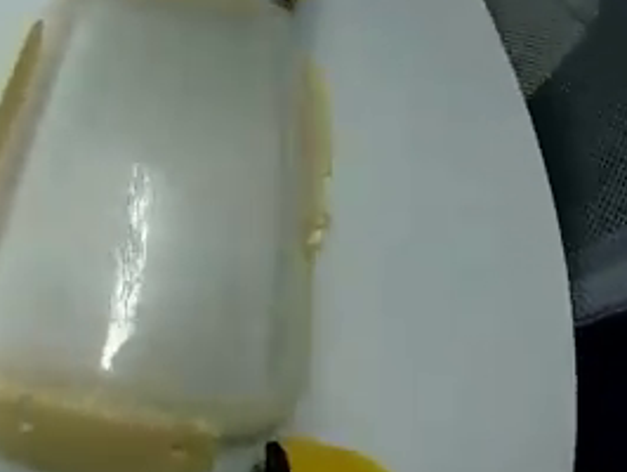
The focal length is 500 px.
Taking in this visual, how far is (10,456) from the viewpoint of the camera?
10.7cm

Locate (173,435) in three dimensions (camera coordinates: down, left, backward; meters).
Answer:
(0.055, 0.035, -0.126)

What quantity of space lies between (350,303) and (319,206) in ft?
0.12

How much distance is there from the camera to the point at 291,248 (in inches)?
6.49

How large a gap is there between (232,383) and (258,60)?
0.13 metres

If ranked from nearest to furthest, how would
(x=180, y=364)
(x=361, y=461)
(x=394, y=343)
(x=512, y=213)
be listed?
(x=361, y=461) < (x=180, y=364) < (x=394, y=343) < (x=512, y=213)

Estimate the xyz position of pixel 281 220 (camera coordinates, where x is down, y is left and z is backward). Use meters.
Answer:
(-0.005, 0.011, -0.168)

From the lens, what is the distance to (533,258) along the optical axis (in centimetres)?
20.5

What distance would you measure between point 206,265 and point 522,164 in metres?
0.16

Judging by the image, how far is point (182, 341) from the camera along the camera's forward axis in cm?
13.8

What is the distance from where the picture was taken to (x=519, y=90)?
0.26m

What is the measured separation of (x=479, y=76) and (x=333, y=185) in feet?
0.41

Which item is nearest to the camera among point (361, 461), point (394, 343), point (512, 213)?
point (361, 461)

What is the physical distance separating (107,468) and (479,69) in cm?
24.7

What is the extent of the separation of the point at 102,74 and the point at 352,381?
14.1 centimetres

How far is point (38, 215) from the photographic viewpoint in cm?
13.9

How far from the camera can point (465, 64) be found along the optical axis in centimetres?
24.6

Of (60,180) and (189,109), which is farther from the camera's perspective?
(189,109)

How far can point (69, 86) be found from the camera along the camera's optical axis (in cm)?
16.2

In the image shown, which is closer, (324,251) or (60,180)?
(60,180)

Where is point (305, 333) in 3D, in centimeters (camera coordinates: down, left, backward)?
(3.0, 0.2, -15.4)

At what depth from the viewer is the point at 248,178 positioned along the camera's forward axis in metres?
0.17

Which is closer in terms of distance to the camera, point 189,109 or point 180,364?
point 180,364
